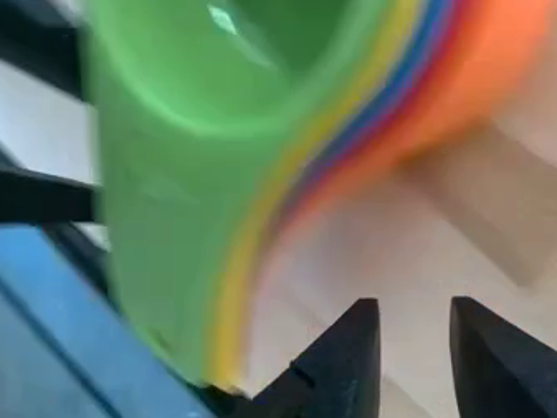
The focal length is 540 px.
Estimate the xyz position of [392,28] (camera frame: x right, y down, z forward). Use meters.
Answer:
(0.016, -0.025, 0.075)

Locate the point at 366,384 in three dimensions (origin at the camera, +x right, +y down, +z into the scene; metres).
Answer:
(0.012, 0.024, 0.072)

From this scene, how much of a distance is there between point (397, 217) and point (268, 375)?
0.266ft

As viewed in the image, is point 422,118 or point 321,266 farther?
point 321,266

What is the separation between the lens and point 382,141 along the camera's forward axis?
89 millimetres

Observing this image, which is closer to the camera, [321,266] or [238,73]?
[238,73]

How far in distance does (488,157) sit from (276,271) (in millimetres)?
81

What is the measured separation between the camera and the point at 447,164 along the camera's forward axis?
0.448 feet

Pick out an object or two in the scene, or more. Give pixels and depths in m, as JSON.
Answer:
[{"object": "stacked handles", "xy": [235, 318], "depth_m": 0.115}]

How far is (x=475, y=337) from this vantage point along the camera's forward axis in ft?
0.269

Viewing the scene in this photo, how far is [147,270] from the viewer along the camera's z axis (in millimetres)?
123

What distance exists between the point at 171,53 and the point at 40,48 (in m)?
0.030

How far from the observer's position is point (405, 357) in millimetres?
155

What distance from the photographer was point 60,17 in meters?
0.121

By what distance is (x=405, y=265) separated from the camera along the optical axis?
0.492 ft

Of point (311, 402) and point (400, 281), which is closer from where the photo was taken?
point (311, 402)

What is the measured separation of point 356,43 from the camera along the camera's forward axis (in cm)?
7.7
